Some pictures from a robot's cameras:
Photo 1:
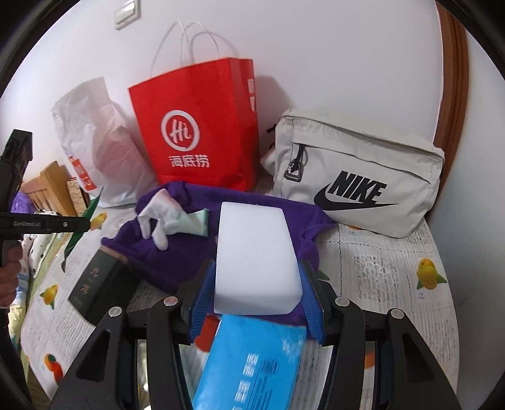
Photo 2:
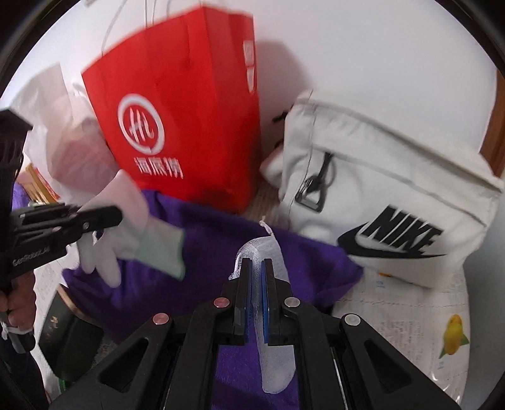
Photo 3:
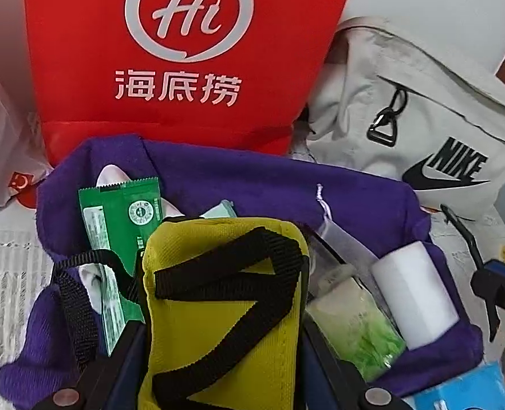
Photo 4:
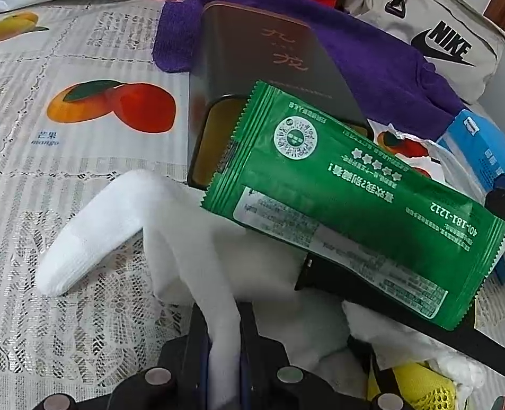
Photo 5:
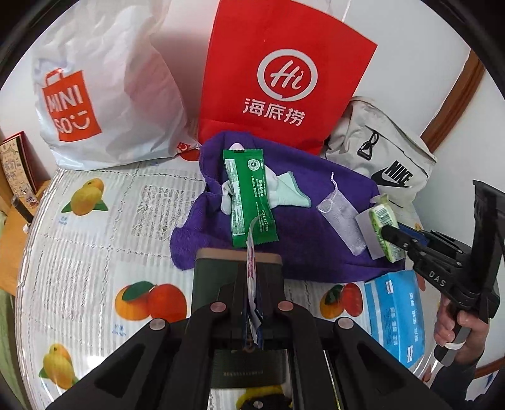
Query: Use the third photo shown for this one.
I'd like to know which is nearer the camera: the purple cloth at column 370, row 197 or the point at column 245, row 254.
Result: the point at column 245, row 254
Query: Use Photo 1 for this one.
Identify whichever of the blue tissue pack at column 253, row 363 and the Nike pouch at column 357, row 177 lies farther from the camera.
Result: the Nike pouch
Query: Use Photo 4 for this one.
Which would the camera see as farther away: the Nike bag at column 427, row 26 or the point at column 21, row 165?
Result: the Nike bag at column 427, row 26
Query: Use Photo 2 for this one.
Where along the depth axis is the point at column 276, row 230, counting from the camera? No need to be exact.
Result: 23 cm
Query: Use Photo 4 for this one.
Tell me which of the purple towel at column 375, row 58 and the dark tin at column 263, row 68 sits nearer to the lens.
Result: the dark tin
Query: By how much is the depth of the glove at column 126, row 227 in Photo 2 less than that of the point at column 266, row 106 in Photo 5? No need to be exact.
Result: 10 cm
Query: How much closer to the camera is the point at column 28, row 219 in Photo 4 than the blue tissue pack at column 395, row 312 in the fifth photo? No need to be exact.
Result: 6 cm
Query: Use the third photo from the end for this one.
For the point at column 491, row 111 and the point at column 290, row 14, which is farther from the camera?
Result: the point at column 491, row 111
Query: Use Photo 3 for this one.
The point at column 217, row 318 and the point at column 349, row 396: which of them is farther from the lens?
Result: the point at column 217, row 318
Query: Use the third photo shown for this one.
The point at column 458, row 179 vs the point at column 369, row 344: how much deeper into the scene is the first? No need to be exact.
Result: 14 cm
